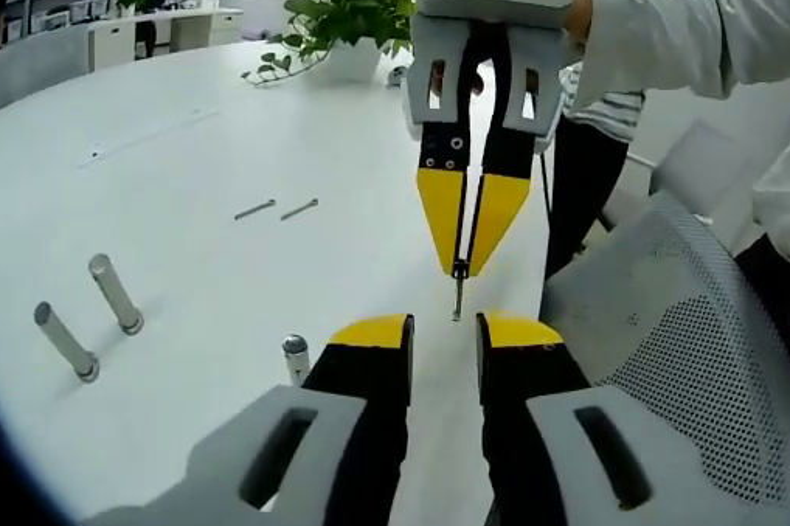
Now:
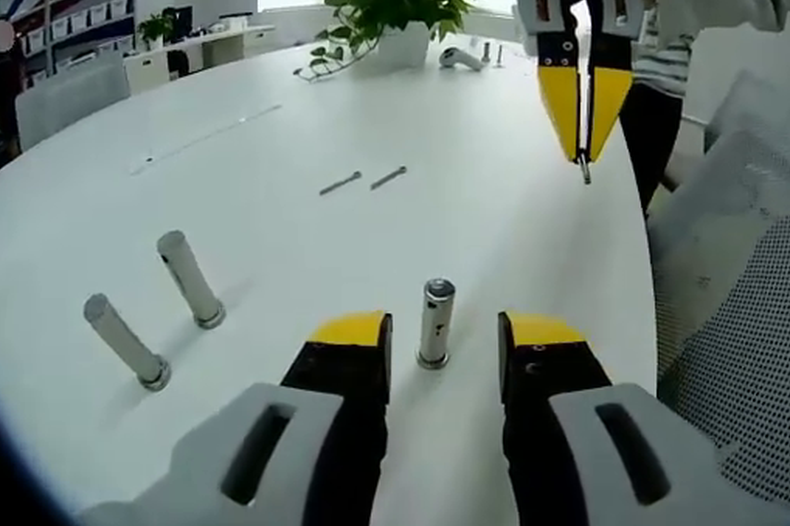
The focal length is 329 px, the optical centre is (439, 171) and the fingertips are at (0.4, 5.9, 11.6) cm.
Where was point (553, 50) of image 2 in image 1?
[438, 148]
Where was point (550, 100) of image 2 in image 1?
[428, 204]
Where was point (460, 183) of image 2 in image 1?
[368, 222]
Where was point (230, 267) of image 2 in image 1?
[152, 279]
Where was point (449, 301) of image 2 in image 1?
[303, 356]
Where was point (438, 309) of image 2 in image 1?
[292, 361]
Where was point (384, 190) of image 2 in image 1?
[294, 221]
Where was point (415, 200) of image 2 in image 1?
[323, 235]
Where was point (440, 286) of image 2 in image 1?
[295, 342]
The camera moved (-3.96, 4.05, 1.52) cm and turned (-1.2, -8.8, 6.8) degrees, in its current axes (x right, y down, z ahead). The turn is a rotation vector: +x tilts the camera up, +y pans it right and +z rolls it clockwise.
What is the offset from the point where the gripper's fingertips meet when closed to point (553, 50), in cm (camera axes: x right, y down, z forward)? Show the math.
Same point in image 1: (438, 148)
Lens distortion: too large to triangulate
Depth ≈ 15.7 cm
Right of the camera ≈ 6.0 cm
Down from the camera ≈ -6.4 cm
Offset = (right, down, depth) - fingertips = (6.0, -6.4, 15.7) - (0.4, 5.9, 11.6) = (5.6, -12.3, 4.1) cm
Is that point where the fingertips would close? no
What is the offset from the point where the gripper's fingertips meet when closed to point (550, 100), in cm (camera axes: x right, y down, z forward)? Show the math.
Same point in image 1: (428, 204)
Lens distortion: too large to triangulate
Depth ≈ 15.4 cm
Right of the camera ≈ 5.5 cm
Down from the camera ≈ -3.6 cm
Offset = (right, down, depth) - fingertips = (5.5, -3.6, 15.4) - (0.4, 5.9, 11.6) = (5.1, -9.5, 3.8) cm
Is that point where the fingertips would close? no
